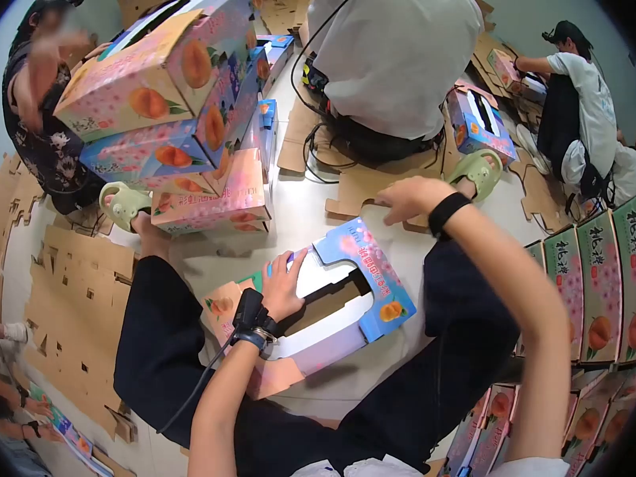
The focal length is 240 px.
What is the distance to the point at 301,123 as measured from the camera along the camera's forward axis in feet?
2.318

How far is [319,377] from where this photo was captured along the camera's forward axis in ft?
1.685

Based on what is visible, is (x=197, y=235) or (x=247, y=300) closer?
(x=247, y=300)

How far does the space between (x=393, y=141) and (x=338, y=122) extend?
16.5 cm

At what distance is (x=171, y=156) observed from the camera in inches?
10.95

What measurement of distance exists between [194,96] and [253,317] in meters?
0.328

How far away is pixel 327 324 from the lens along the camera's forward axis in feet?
1.515

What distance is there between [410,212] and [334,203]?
0.332m

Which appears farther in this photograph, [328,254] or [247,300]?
[328,254]

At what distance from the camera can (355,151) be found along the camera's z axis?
65.7 centimetres

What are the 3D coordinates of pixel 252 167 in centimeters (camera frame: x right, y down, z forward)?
(-12.6, -13.7, 44.5)

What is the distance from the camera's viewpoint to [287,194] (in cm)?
64.8

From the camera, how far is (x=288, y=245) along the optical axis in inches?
23.76

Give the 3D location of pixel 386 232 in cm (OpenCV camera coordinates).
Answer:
(18.3, -1.5, 63.3)

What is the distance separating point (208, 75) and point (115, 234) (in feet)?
2.152

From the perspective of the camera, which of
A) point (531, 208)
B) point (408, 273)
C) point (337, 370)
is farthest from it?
point (531, 208)

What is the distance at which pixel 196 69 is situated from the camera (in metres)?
0.207

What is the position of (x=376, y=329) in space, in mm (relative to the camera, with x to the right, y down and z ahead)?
(119, 181, 454)

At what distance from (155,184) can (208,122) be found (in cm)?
20.6

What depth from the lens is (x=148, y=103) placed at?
194 millimetres

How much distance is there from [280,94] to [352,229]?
615mm

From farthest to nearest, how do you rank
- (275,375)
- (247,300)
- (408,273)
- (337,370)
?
(408,273)
(337,370)
(275,375)
(247,300)

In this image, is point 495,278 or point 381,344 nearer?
point 495,278
